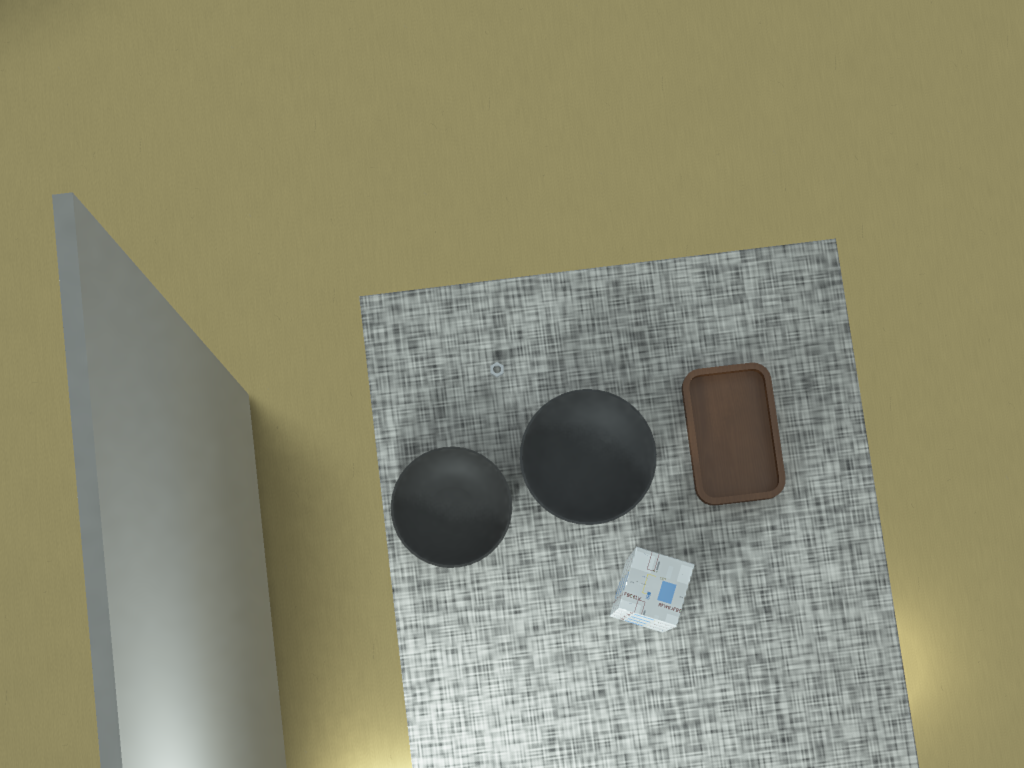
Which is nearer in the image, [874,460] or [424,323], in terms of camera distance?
[424,323]

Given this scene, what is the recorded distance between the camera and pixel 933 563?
2.939m

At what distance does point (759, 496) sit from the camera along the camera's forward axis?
2282mm

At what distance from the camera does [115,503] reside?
5.962 ft

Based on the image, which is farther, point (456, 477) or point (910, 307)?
point (910, 307)

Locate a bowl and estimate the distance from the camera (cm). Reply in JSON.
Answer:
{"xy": [451, 507], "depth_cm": 229.4}

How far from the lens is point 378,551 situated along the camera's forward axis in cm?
294.3

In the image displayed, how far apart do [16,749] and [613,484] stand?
1168mm

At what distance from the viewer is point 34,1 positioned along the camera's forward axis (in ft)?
10.163

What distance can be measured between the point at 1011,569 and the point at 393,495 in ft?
3.836

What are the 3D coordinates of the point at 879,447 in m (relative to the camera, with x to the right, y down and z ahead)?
(0.590, 0.102, 2.970)

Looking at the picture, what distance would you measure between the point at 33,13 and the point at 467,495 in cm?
132.9

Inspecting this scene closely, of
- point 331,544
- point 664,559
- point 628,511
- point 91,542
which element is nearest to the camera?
point 91,542

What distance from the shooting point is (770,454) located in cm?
230.6

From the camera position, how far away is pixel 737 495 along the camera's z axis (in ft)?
7.487

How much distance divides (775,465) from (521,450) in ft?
1.053

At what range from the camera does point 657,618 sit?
6.811 feet

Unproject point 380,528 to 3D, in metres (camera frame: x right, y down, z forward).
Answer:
(-0.210, 0.230, 2.949)
